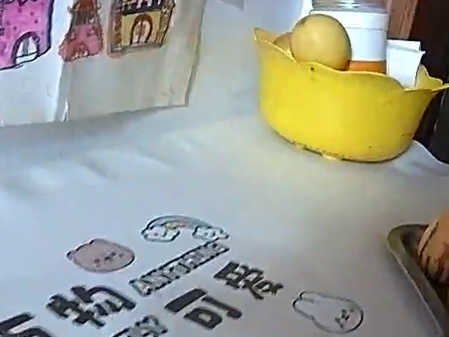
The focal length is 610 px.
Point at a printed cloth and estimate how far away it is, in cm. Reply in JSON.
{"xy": [143, 306], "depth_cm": 30.5}
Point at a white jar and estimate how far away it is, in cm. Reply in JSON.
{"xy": [362, 21], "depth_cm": 57.1}
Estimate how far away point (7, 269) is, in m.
0.30
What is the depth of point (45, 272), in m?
0.31
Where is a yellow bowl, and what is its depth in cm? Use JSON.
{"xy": [342, 108], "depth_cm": 56.4}
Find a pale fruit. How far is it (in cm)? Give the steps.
Pixel: (321, 39)
Edges: (291, 33), (351, 47)
Apparent span = √((351 - 291)² + (47 - 33)²) = 62 px
Actual span ≈ 5.7 cm
Depth = focal length × actual span / apparent span = 610 × 5.7 / 62 = 56.1 cm
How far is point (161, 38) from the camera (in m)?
0.52
